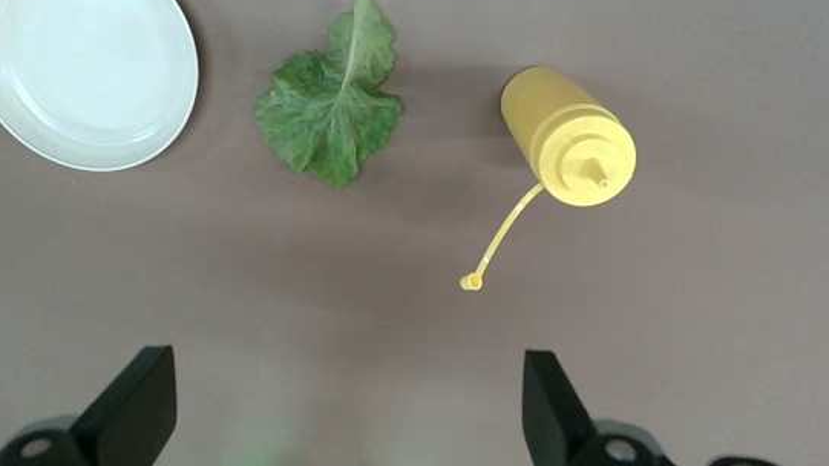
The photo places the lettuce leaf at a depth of 514 millimeters.
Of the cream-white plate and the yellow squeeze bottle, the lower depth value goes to the yellow squeeze bottle.
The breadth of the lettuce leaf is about 146 millimeters.
